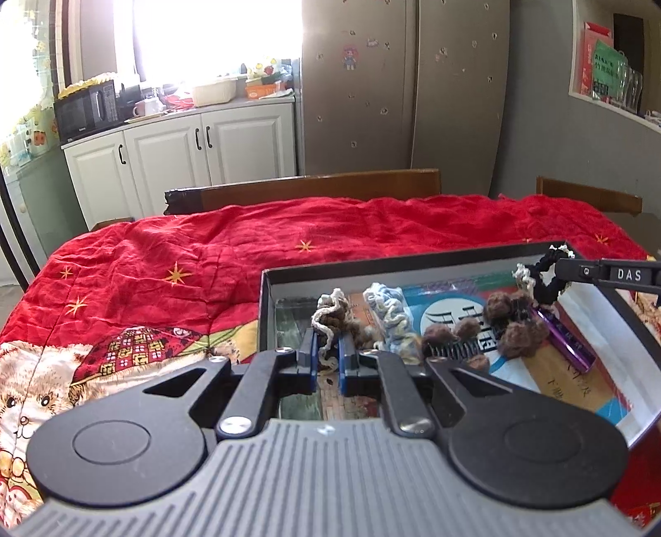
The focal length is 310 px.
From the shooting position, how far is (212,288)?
265 millimetres

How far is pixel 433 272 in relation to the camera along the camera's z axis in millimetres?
254

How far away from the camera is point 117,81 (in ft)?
3.63

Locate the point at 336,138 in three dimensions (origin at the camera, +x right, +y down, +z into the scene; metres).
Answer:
(0.035, -0.477, 1.119)

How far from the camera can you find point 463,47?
93.2 centimetres

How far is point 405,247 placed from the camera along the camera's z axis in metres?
0.31

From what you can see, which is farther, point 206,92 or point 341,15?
point 206,92

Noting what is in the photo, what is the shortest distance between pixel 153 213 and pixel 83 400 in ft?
5.29

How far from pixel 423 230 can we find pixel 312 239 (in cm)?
13.0

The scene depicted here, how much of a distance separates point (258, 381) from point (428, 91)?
1265 millimetres

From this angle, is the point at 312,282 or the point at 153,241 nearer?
the point at 312,282

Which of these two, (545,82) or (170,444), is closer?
(170,444)

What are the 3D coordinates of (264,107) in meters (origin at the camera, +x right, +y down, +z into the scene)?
(-0.301, -0.742, 1.316)

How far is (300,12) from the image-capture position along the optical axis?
0.81 meters

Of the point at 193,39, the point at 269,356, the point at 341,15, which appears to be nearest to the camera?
the point at 269,356

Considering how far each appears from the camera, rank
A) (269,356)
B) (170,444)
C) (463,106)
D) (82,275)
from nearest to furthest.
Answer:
(170,444)
(269,356)
(82,275)
(463,106)

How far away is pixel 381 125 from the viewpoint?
1.11 meters

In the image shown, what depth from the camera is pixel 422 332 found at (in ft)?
0.72

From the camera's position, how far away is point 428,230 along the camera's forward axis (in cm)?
34.1

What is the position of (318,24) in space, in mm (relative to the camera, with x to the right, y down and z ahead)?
(-32, -837, 844)

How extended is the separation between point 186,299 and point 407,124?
113.2cm

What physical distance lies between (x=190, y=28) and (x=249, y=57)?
46.8 cm

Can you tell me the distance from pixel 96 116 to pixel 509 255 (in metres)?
1.81
